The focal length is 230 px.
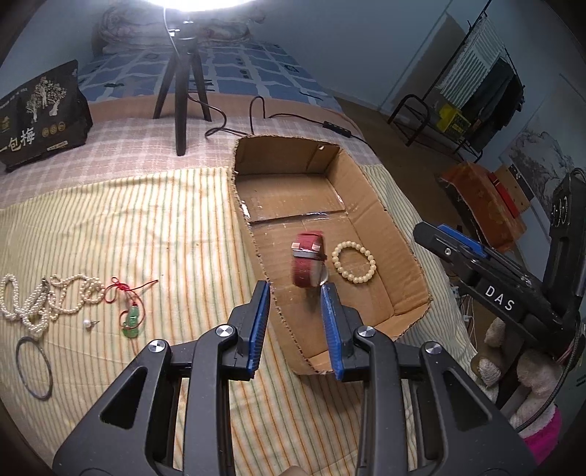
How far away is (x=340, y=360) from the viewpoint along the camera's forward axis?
6.6cm

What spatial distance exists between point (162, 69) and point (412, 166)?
1.545 m

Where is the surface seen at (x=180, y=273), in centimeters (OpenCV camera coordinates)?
(-11.4, 4.3, 20.3)

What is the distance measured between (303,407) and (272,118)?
48.2 cm

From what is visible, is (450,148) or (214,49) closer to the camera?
(214,49)

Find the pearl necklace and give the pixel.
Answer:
(48, 300)

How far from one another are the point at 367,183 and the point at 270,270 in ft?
0.563

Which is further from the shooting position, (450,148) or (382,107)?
(450,148)

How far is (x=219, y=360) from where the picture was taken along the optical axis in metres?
0.062

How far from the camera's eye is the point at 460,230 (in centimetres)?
90.0

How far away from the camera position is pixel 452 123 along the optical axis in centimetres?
151.0

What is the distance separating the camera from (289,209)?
28.9 centimetres

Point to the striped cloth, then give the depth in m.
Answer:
(147, 227), 0.214 m

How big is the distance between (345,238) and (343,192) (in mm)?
74

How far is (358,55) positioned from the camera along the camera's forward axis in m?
1.319

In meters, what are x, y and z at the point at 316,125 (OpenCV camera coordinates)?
(0.053, -0.241, 0.474)

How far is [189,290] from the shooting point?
0.198 metres

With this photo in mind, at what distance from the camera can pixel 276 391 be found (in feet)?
0.564

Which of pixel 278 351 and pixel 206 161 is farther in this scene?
pixel 206 161
